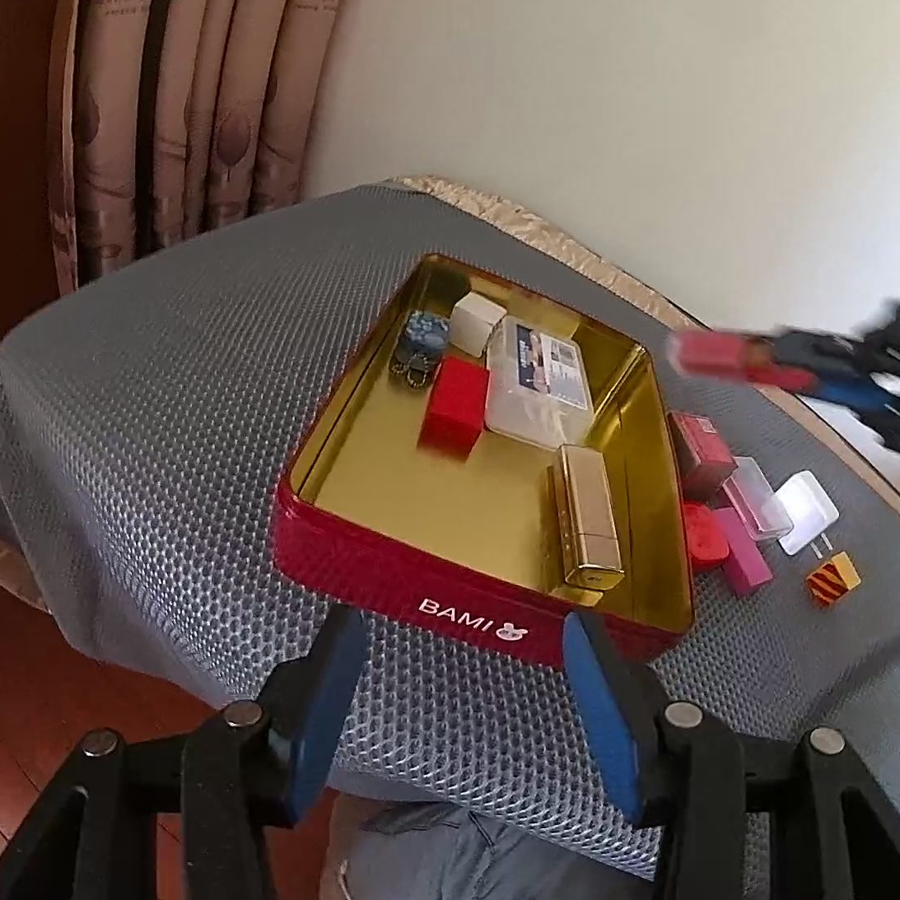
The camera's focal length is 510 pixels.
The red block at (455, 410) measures 32 mm across.
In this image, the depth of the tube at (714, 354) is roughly 207 mm.
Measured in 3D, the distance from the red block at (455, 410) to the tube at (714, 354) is 140 mm.
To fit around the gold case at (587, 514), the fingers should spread 31 mm.
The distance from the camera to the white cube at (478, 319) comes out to 321 mm.
